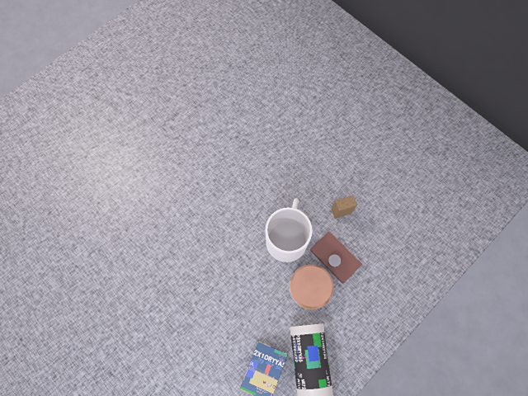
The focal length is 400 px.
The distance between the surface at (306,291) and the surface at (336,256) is 3.7 inches.
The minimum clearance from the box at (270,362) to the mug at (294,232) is 6.3 inches.
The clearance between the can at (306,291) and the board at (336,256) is 0.4 inches.
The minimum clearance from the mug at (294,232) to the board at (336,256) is 0.3 inches.
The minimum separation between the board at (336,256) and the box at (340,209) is 1.3 inches.
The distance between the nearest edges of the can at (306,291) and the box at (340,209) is 4.4 inches.
